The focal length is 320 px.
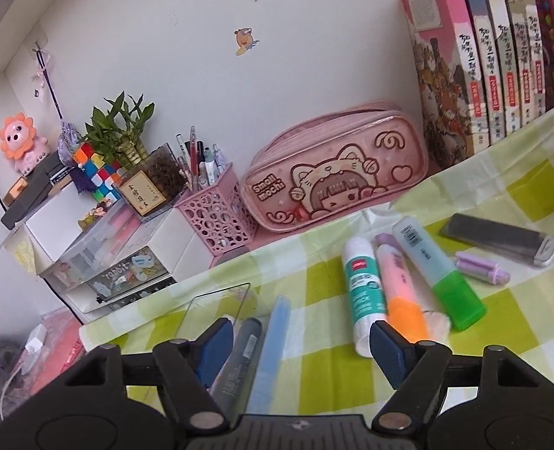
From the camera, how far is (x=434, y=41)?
25.0 cm

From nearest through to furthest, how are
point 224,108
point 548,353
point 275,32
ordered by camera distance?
point 548,353
point 275,32
point 224,108

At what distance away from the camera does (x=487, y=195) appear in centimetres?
25.9

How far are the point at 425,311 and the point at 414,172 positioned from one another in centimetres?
19.9

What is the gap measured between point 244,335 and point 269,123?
0.288m

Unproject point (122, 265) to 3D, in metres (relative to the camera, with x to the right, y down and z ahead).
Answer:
(-0.200, 0.048, 0.377)

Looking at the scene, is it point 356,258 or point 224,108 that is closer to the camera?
point 356,258

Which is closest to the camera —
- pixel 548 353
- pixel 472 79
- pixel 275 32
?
pixel 548 353

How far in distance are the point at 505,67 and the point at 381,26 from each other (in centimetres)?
19.4

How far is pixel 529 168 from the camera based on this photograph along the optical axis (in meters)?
0.230

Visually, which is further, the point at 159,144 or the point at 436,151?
the point at 159,144

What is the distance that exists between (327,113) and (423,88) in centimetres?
13.3

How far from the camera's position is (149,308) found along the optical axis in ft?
1.225

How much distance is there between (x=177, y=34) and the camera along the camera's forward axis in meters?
0.370

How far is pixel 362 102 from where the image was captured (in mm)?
396

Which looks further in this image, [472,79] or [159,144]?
[159,144]

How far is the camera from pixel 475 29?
18.8 cm

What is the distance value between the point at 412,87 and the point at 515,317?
0.325m

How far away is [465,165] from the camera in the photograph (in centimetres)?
25.4

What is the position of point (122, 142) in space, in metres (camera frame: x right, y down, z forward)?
(-0.221, -0.120, 0.410)

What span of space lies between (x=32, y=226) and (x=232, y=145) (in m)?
0.303

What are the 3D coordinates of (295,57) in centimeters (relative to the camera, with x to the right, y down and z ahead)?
(2.0, -21.8, 37.7)

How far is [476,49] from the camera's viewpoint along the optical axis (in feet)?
0.646
